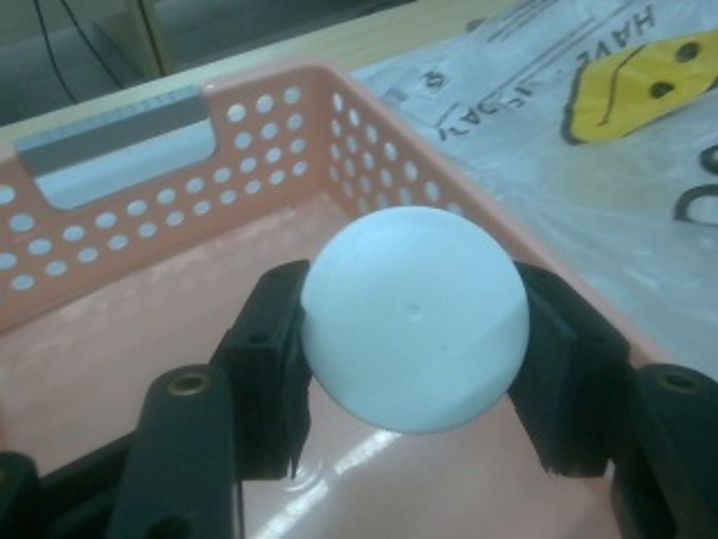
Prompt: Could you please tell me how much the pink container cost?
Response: I'm afraid the photo can't tell me what it cost.

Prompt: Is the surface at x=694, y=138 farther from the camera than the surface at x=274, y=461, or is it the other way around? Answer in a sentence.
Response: Of the pair the surface at x=694, y=138 and the surface at x=274, y=461, the one farther out is the surface at x=694, y=138.

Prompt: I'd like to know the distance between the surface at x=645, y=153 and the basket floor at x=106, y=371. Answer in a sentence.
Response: Between the surface at x=645, y=153 and the basket floor at x=106, y=371, the distance is 33.8 centimetres.

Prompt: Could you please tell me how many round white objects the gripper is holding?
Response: Just one.

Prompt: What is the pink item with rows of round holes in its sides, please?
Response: It is a plastic basket.

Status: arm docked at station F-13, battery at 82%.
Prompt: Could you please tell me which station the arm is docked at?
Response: Station F-13.

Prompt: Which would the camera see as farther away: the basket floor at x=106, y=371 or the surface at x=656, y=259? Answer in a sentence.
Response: Of the basket floor at x=106, y=371 and the surface at x=656, y=259, the more remote from the camera is the surface at x=656, y=259.

